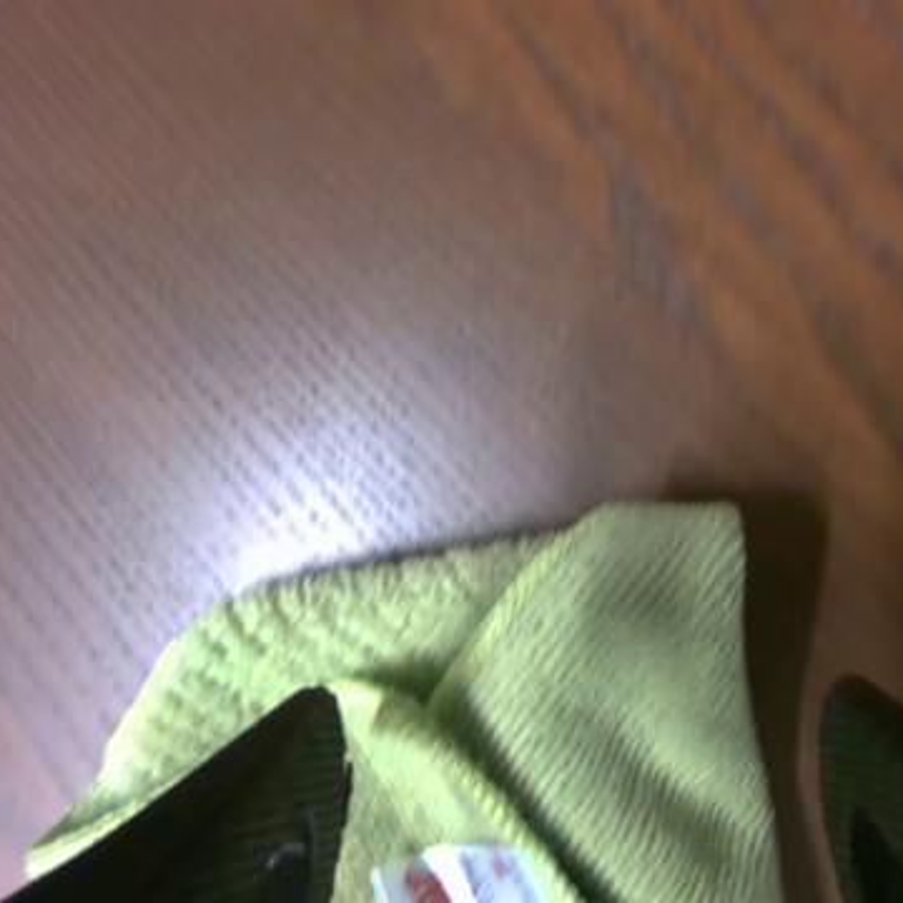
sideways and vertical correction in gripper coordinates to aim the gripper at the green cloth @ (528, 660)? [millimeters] It's 7 millimeters to the left and 25 millimeters down in the gripper's frame.
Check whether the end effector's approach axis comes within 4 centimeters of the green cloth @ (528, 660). Yes.
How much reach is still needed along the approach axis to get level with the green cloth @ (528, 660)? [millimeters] Close to 45 millimeters.
